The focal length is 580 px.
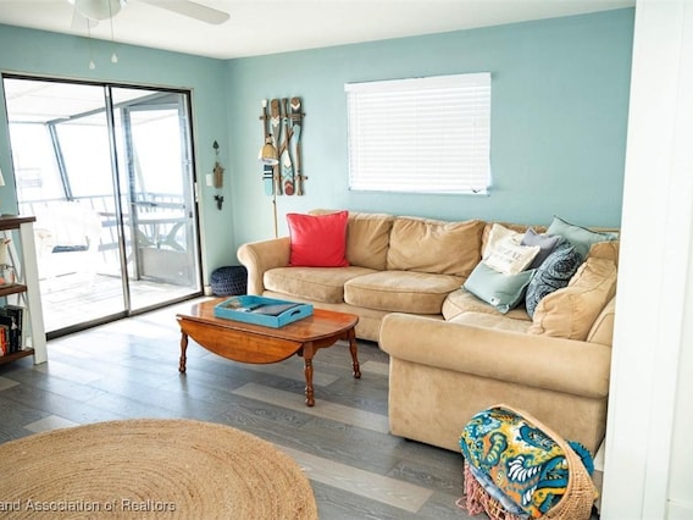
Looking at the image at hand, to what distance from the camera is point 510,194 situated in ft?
15.1

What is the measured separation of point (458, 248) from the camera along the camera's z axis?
174 inches

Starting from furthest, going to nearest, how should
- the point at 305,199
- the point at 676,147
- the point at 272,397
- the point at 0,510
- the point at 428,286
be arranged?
the point at 305,199 → the point at 428,286 → the point at 272,397 → the point at 0,510 → the point at 676,147

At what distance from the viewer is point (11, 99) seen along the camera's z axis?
14.1 ft

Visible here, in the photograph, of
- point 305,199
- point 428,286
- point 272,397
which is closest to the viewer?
point 272,397

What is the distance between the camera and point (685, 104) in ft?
6.05

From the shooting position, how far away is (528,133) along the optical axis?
4.45 m

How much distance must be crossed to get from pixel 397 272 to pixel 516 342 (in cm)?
219

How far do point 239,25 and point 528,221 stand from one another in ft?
8.68

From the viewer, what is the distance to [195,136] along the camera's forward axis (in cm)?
568

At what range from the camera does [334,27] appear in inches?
175

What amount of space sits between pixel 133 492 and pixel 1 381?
73.0 inches

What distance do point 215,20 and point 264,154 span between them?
2.09m

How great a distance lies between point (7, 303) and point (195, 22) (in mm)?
2453

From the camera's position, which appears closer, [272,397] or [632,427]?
[632,427]

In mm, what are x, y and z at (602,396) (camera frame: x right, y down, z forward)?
(1000, 532, 2285)

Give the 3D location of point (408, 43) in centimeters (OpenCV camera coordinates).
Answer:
(51, -180, 483)

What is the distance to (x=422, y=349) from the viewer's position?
2.62m

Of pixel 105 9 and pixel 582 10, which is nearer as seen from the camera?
pixel 105 9

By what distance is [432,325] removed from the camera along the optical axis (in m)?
2.63

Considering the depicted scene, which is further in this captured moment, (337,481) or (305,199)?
(305,199)

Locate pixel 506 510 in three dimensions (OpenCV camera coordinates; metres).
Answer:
(0.58, 0.91, 2.13)

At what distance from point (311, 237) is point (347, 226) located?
34cm
